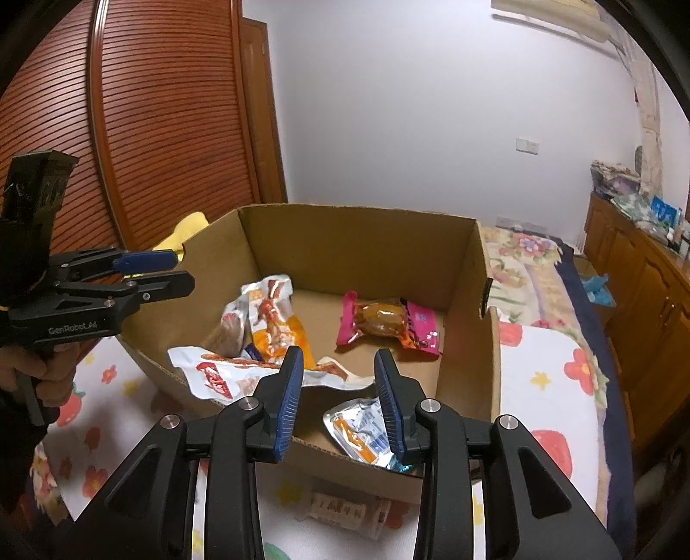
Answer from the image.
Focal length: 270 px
What is the true 3D distance from pixel column 409, row 203 to pixel column 272, row 276? Answer in cm.
~177.1cm

Is pixel column 316, row 455 in front of pixel column 496, row 224, as seen from the camera? Write 1 for yes and 0 for no.
1

Compare the depth of pixel column 272, row 276 and pixel column 308, row 502; which is closer to the camera?
pixel column 308, row 502

How far off is pixel column 308, row 502 from pixel column 316, row 455? Answer in cm.
~11.1cm

How far off is pixel column 133, row 185 from whoever took this picture? Answer in cm.
~63.5cm

Of pixel column 409, row 203 and pixel column 335, row 420, which sits deeper in the scene?
pixel column 409, row 203

